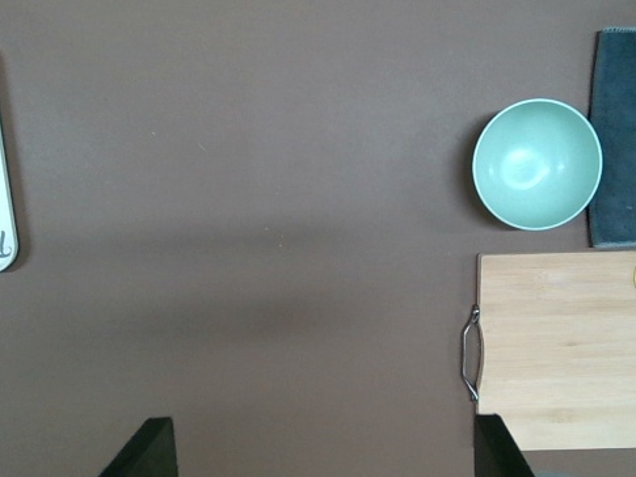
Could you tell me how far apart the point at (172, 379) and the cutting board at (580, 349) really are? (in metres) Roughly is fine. 0.48 metres.
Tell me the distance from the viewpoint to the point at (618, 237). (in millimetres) 548 millimetres.
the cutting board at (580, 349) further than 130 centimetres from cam No.
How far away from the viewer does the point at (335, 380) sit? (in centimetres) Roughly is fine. 60 centimetres.
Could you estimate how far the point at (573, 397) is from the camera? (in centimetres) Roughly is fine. 57 centimetres.
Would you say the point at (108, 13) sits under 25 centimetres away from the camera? No.
